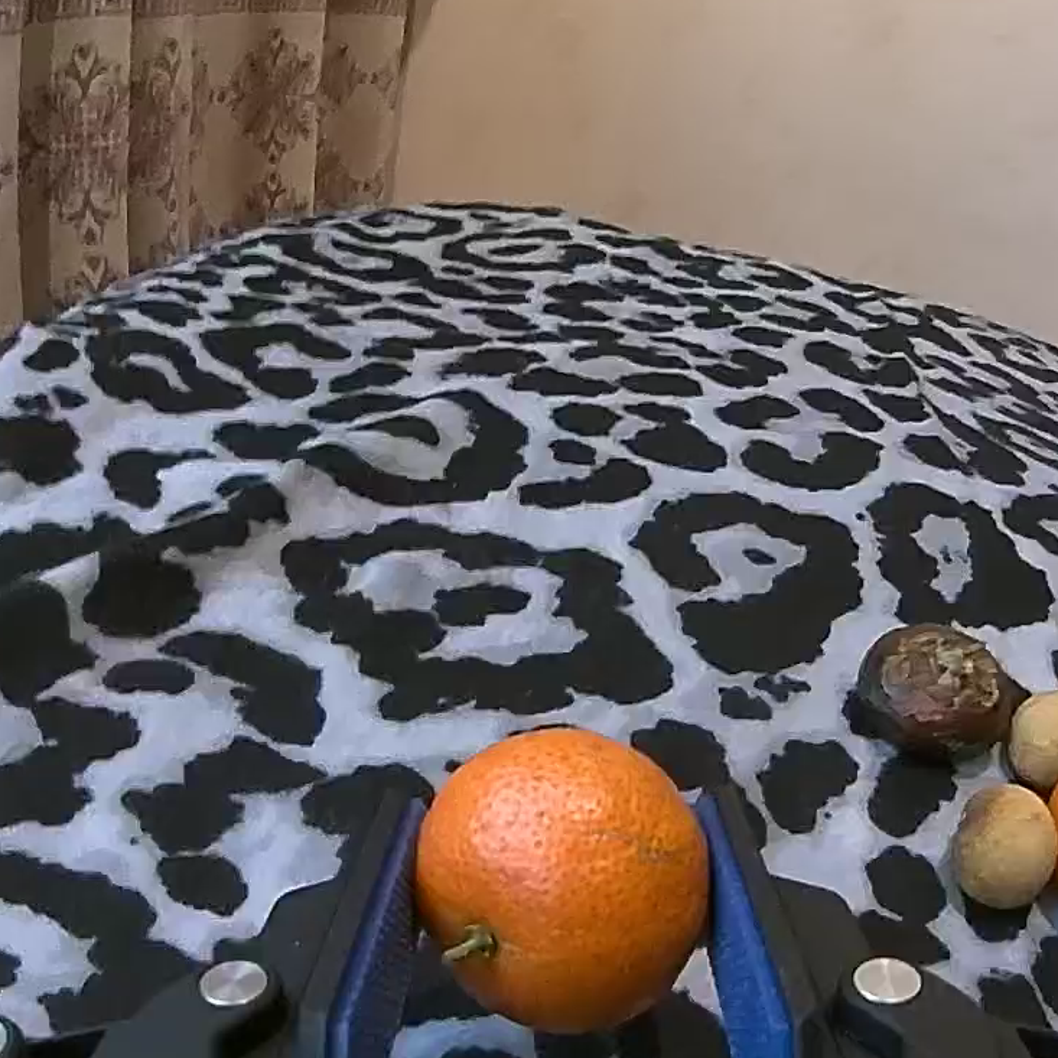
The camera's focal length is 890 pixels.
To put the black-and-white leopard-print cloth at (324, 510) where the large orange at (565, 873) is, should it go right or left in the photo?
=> right
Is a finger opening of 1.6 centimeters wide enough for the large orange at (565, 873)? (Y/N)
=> N
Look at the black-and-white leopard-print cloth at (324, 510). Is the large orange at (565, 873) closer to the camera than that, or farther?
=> closer
